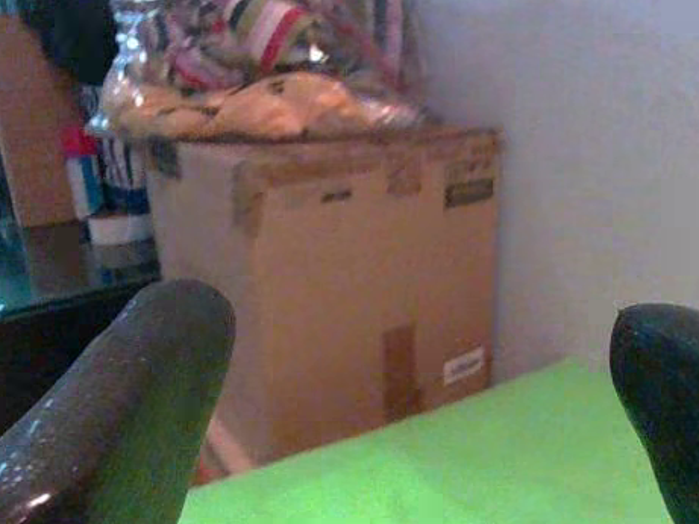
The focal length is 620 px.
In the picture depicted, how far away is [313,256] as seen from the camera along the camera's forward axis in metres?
0.583

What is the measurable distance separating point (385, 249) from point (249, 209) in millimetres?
154

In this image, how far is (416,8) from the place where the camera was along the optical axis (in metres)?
0.773

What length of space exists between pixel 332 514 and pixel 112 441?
0.440 metres

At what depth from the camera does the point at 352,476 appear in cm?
50.8

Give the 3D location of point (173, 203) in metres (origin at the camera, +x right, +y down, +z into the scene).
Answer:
(-0.207, -0.069, 0.736)

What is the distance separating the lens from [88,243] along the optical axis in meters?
1.073

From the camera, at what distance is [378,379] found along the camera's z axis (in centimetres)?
66.9

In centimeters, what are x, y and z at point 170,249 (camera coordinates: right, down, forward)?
(-22.7, -1.6, 79.2)

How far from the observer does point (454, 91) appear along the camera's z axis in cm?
74.7

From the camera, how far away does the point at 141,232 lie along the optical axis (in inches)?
42.12

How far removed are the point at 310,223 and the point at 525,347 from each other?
12.58 inches

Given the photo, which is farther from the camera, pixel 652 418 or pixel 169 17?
pixel 169 17

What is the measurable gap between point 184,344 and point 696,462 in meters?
0.067

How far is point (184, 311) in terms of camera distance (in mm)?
87

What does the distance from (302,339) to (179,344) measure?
1.723 feet

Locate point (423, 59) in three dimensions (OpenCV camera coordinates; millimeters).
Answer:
(96, -259, 776)

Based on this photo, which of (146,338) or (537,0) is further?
(537,0)

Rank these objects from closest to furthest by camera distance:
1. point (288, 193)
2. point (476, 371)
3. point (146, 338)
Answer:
point (146, 338) → point (288, 193) → point (476, 371)

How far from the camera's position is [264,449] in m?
0.634

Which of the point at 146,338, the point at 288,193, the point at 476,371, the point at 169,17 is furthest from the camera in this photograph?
the point at 476,371

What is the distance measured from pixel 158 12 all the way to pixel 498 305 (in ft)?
1.675

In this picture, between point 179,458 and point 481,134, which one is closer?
point 179,458
